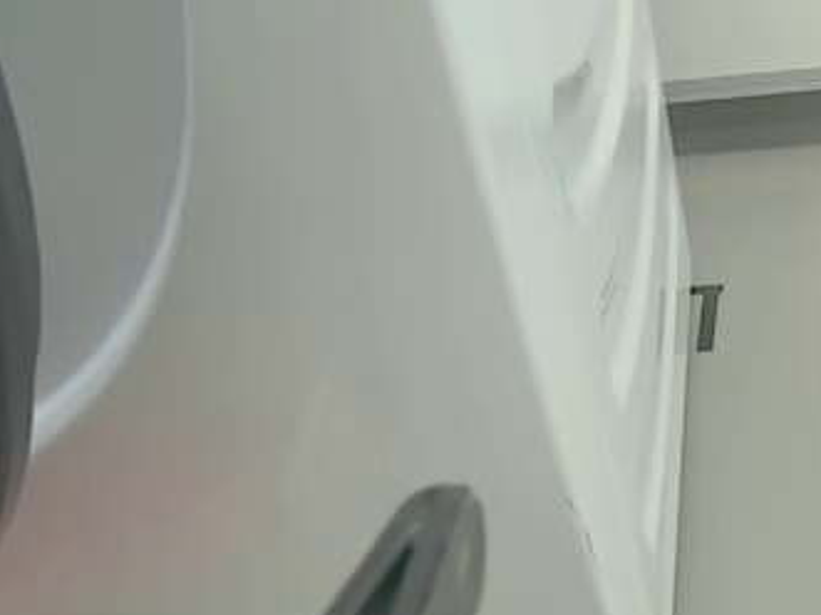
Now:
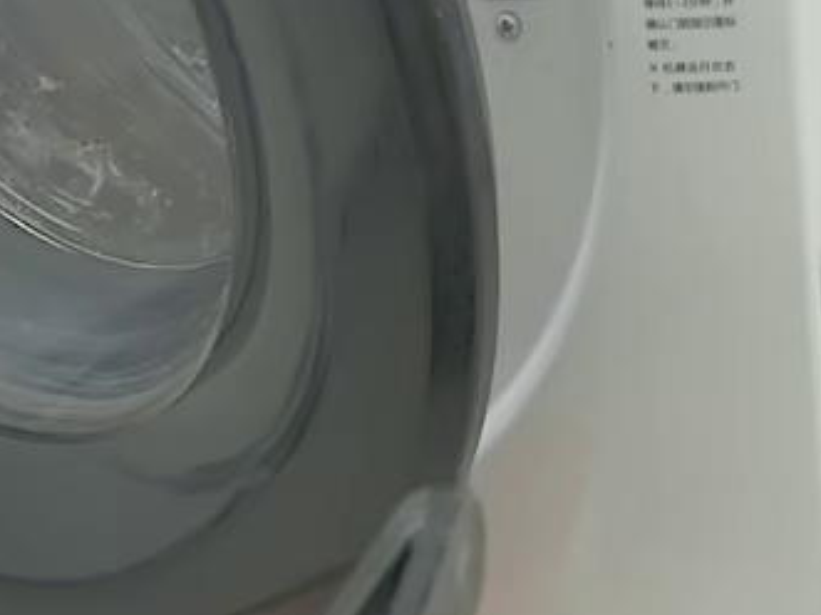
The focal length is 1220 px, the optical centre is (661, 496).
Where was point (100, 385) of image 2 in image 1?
out of view
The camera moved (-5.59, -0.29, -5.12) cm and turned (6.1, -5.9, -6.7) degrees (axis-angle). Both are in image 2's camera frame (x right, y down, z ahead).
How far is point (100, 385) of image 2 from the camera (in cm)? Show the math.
In image 1: out of view, so can't triangulate
Depth ≈ 45.7 cm
